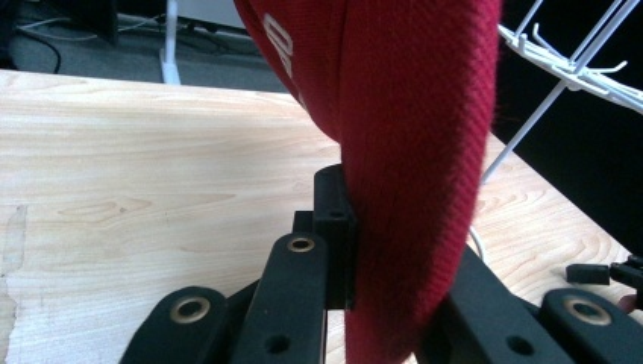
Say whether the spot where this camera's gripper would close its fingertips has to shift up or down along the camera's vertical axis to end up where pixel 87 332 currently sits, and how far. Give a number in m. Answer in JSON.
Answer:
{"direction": "down", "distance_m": 0.082}

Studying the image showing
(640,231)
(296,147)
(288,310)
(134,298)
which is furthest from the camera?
(640,231)

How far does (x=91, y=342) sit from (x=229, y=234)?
116 mm

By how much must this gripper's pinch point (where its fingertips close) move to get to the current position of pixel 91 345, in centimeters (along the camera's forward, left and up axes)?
(7.7, 14.4, -8.8)

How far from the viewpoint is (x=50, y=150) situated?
0.910 ft

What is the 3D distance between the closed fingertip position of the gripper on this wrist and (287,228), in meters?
0.20

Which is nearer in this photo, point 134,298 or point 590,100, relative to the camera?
point 134,298

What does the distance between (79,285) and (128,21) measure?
6.344 ft

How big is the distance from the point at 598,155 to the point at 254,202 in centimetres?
125.1

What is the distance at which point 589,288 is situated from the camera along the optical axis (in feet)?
1.29

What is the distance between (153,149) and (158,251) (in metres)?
0.12

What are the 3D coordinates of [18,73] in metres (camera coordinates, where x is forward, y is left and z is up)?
(0.331, 0.306, 0.110)

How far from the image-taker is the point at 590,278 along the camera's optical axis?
37.5 centimetres

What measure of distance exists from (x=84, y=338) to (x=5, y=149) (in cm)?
18.0

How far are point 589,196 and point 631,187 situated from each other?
0.11 metres

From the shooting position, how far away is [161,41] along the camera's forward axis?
1708 mm

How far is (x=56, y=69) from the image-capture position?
1.29 m

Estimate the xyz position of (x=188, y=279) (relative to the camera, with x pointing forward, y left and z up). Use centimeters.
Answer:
(23.9, 9.7, -7.1)

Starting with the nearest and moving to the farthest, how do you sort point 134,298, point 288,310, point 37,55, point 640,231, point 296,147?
point 288,310 → point 134,298 → point 296,147 → point 640,231 → point 37,55

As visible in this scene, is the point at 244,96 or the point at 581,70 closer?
the point at 581,70

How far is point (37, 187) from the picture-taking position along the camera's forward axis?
249 mm

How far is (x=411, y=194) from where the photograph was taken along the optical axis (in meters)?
0.06

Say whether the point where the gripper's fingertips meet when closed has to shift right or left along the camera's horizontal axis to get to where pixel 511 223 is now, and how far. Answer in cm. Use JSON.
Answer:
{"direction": "right", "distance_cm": 25.0}

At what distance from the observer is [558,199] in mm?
556

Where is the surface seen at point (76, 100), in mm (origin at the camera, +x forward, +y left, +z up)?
(331, 249, 83)

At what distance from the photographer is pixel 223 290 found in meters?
0.24
